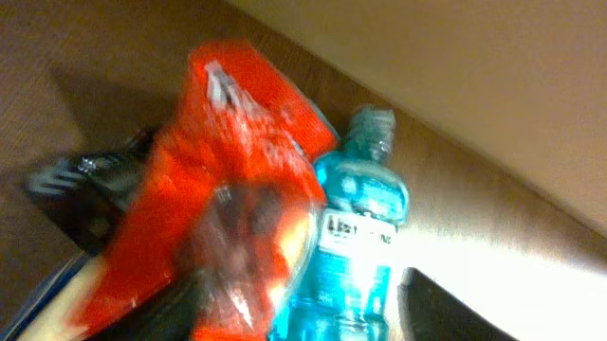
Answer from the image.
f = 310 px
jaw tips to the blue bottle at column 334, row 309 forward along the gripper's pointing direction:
6.5 centimeters.
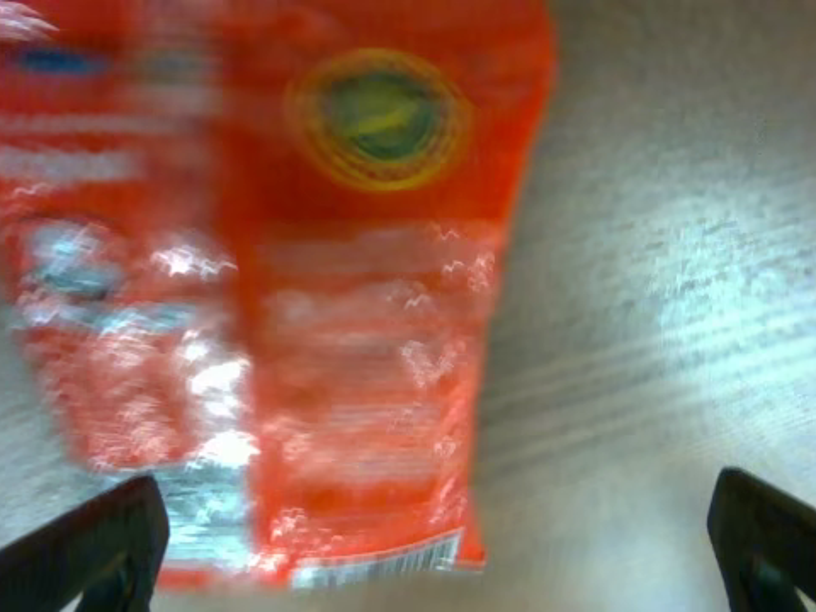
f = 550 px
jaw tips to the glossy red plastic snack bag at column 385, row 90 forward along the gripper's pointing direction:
4.9 centimeters.
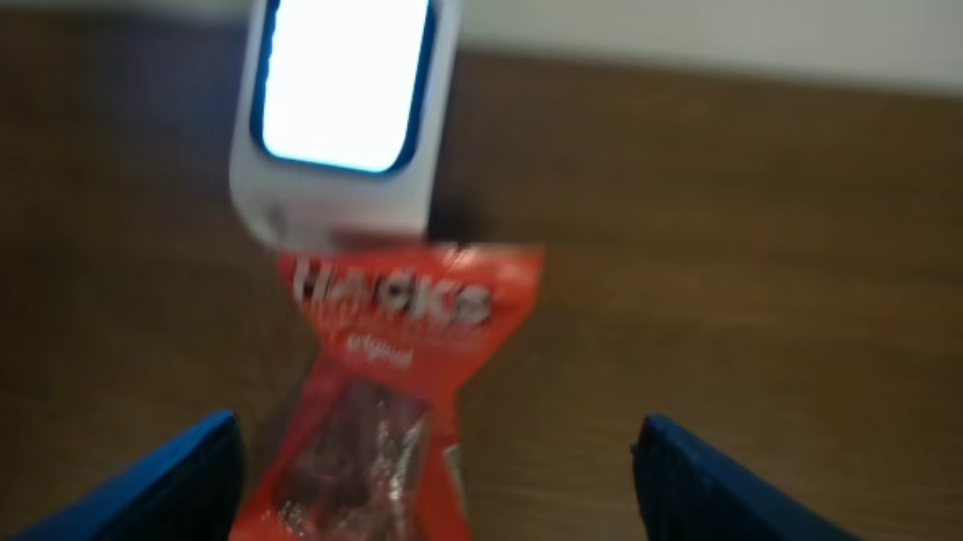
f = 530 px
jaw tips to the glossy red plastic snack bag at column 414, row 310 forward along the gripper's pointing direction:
11.4 centimeters.
